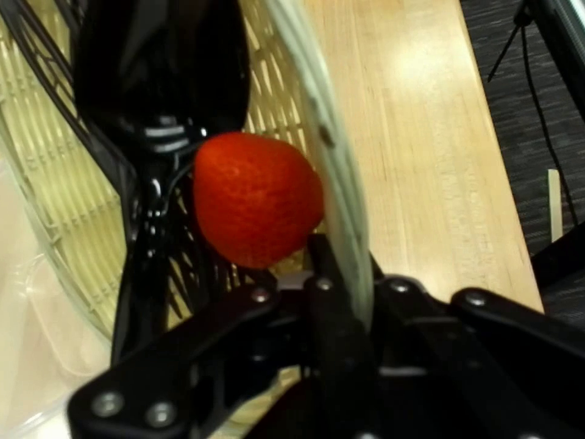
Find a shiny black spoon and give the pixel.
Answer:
(163,73)

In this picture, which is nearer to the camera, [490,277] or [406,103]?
[490,277]

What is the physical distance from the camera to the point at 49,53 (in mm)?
191

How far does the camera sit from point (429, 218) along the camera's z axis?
36.4 centimetres

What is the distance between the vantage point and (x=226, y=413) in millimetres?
106

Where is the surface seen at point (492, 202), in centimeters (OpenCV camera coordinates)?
(15.6, -1.4, 36.4)

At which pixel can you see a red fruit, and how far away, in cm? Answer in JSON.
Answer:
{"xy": [258, 200], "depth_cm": 15.2}

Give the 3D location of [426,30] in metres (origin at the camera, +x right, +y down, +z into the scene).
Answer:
(0.125, -0.177, 0.431)

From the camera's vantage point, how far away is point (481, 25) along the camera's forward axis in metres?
1.657

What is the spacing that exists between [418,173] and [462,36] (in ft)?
0.482

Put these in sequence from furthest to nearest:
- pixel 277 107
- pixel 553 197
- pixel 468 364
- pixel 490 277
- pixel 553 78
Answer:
pixel 553 78 → pixel 553 197 → pixel 490 277 → pixel 277 107 → pixel 468 364

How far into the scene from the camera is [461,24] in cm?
42.9

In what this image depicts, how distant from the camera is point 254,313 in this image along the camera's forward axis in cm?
11.0

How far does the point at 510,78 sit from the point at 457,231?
1.421 metres

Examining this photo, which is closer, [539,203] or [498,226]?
[498,226]

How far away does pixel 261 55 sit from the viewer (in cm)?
17.5

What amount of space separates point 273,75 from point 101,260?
127 mm

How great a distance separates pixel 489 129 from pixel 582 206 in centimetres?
119.8

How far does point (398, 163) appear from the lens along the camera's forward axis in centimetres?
38.4
